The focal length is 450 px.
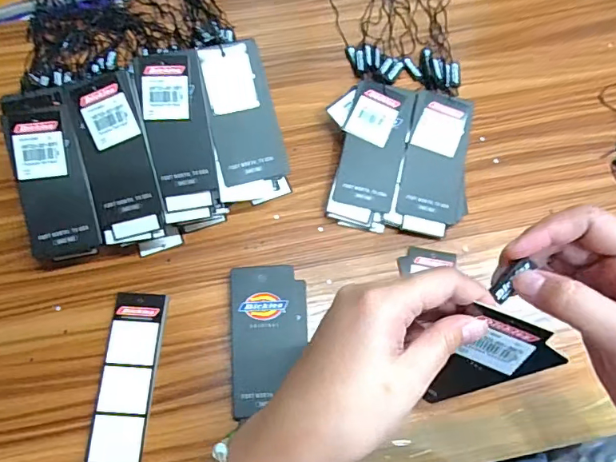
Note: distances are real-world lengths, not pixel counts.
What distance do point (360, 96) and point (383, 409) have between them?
0.271 meters

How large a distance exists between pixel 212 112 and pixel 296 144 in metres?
0.089

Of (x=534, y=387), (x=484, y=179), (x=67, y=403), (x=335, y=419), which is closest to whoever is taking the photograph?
(x=335, y=419)

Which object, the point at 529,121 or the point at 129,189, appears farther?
the point at 529,121

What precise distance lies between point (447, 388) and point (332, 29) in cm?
34.8

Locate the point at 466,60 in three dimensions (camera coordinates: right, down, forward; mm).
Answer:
(154, -167, 457)

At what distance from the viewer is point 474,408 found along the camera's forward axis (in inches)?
13.38

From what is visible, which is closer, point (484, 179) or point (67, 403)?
point (67, 403)

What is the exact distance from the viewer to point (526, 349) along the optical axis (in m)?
0.240

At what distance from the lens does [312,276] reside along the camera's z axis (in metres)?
0.365

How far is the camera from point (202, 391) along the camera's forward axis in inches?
12.91

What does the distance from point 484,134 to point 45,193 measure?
38.0 centimetres

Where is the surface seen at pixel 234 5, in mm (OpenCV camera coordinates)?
(-76, -230, 461)

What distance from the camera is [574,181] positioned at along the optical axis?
0.417 metres

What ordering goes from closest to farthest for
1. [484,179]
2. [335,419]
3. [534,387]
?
[335,419] < [534,387] < [484,179]

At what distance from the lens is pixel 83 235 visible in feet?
1.096

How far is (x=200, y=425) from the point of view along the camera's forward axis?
31.9 centimetres

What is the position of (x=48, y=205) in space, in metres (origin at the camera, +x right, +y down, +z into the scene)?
(-0.194, -0.019, 0.326)

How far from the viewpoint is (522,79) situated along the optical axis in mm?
461

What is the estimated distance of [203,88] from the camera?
34.6 centimetres

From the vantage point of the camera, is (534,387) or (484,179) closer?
(534,387)

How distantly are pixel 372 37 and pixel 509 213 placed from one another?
0.692ft
